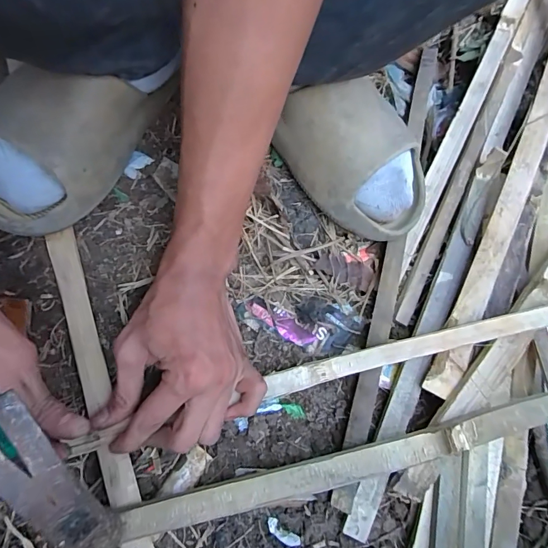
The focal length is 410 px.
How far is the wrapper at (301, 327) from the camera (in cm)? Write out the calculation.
Endpoints: (236, 306), (360, 333)
Real span ≈ 11.0 cm
Span in the image = √((360 - 236)² + (333 - 306)²) = 127 px
Distance = focal length · real span / span in the image = 410 · 11.0 / 127 = 35.5 cm
